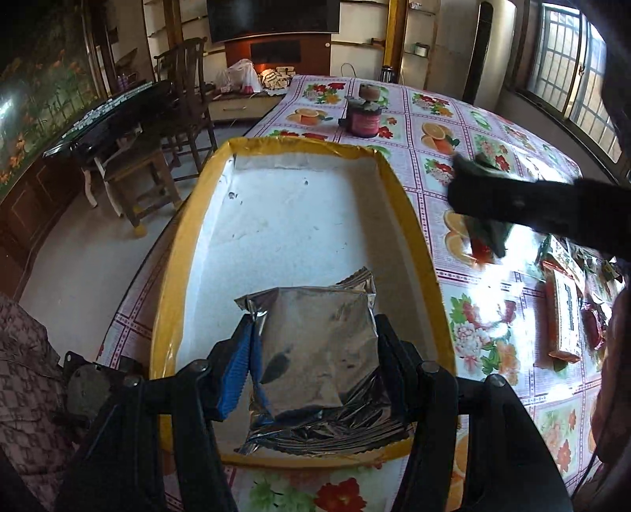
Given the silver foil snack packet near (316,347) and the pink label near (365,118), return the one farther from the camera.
pink label
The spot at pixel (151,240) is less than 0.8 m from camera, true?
Nope
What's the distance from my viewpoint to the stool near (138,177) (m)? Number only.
1.509
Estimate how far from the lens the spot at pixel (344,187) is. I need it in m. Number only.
0.269
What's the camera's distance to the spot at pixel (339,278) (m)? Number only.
0.199
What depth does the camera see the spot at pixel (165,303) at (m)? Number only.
0.134
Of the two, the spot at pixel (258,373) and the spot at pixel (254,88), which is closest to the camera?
spot at pixel (258,373)
